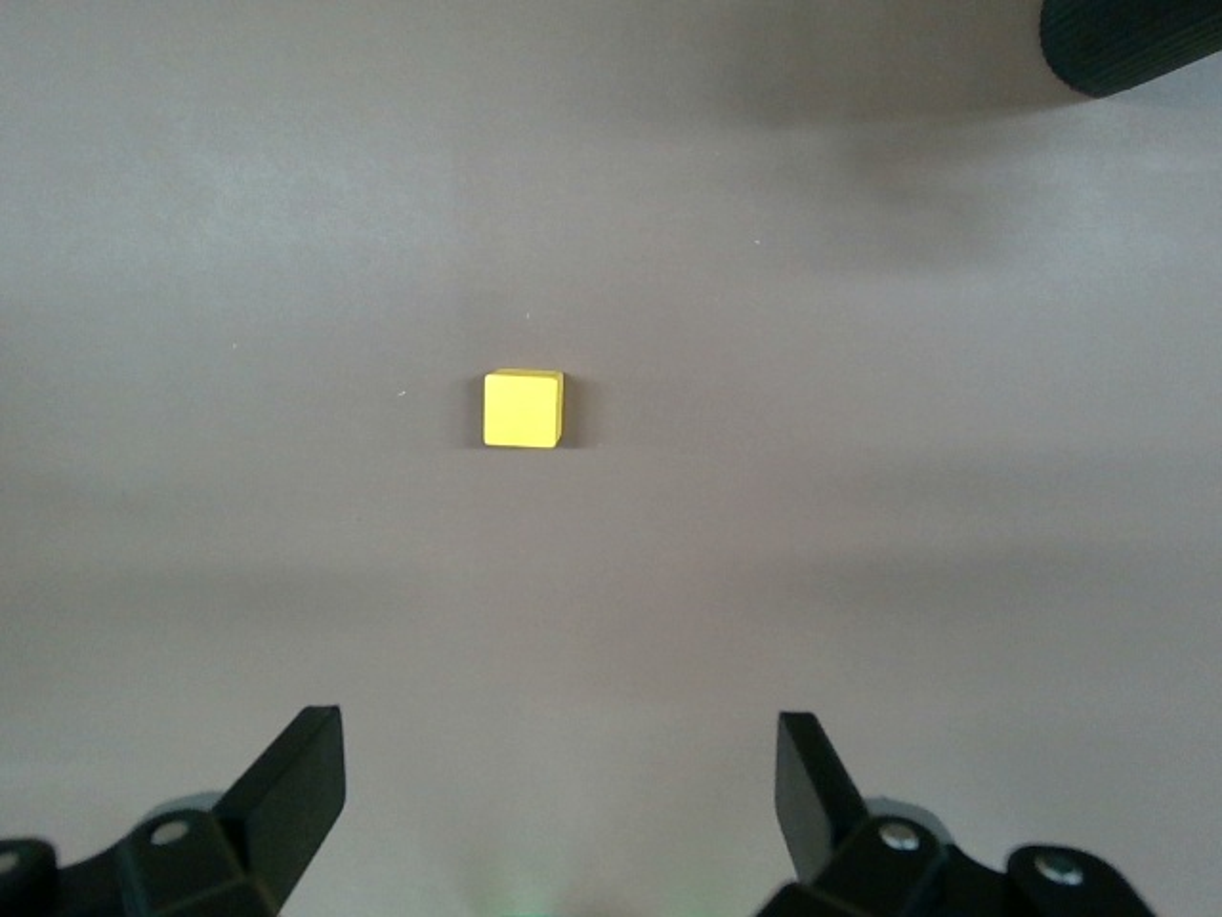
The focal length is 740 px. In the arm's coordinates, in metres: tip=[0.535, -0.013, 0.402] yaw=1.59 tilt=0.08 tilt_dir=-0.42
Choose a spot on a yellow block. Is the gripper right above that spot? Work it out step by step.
Yellow block: pixel (524, 400)
Going straight down, the gripper lands at: (614, 440)
Offset right in the picture ~ -0.060 m
Offset up in the picture ~ 0.036 m
Picture right, in the arm's axes = (cos(yaw), sin(yaw)) = (cos(1.59), sin(1.59)) = (-0.019, 1.000)
Picture up, in the arm's axes = (-sin(yaw), cos(yaw)) = (-1.000, -0.019)
Move = offset right * picture right + offset up * picture up = -0.060 * (-0.019, 1.000) + 0.036 * (-1.000, -0.019) = (-0.035, -0.061) m
New position = tip + move = (0.535, -0.013) + (-0.035, -0.061) = (0.500, -0.074) m
Length of the move = sqrt((-0.035)**2 + (-0.061)**2) = 0.070 m
Lined up (within 0.02 m)? 0.070 >= 0.02, so no
